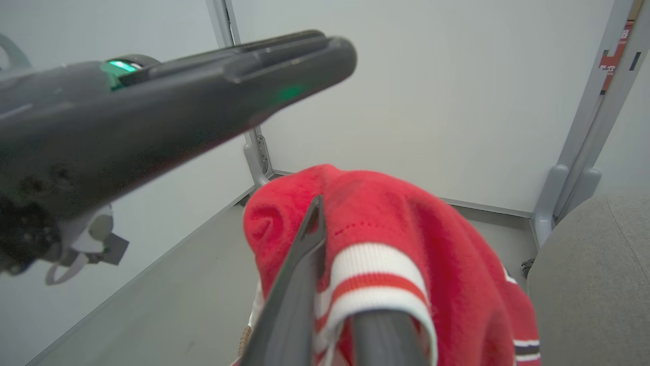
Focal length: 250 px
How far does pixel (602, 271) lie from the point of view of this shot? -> ~10.9 in
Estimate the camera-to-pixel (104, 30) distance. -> ~19.9 in
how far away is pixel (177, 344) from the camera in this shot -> ~21.9 in
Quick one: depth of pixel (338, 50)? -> ~4.2 in
